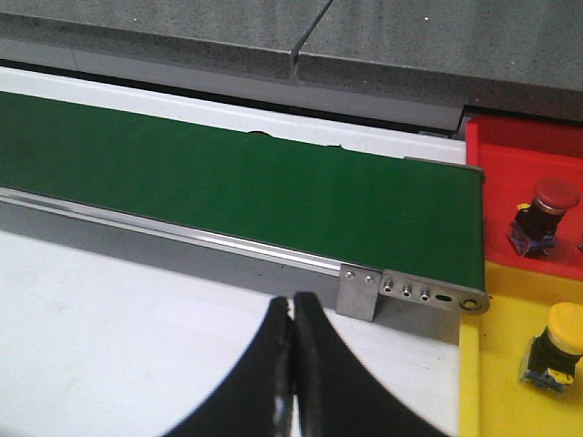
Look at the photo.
If the robot picked up the yellow button at pixel (566,316) and carried it over to the yellow tray at pixel (501,405), would it move up or down in the image? Answer: Down.
Should the yellow button at pixel (566,316) be moved right or left so that it lands in the horizontal middle of the photo? Answer: Left.
If the goal is to move the gripper away from the yellow tray at pixel (501,405), is the correct sideways direction left or right? Answer: Left.
Which way do we move the red button at pixel (556,191) to line it up with the gripper, right or left in the photo? Answer: Left.
Where is the red button at pixel (556,191) vertically in the frame compared to the yellow tray at pixel (501,405), up or down? Answer: Up.
